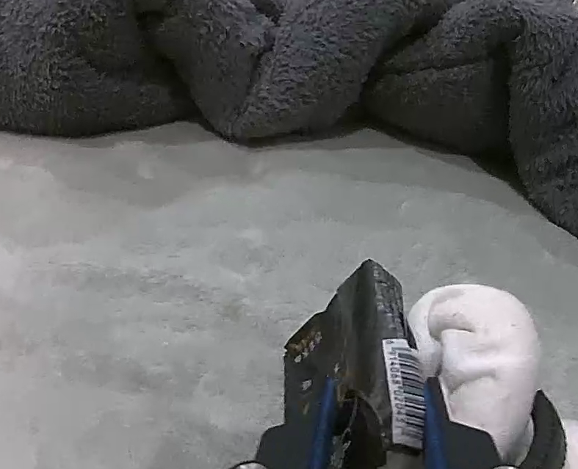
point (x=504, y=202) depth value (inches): 11.7
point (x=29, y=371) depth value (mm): 148
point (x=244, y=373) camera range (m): 0.161
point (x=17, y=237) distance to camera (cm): 20.2
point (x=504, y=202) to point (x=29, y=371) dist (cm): 30.6
